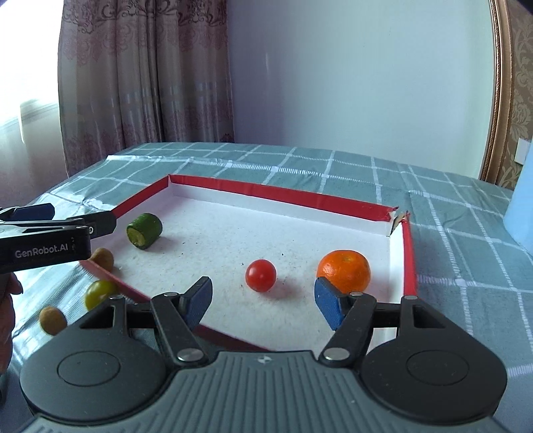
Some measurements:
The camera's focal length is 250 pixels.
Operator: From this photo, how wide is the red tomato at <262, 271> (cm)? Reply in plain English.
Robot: That'd be about 2.5cm.
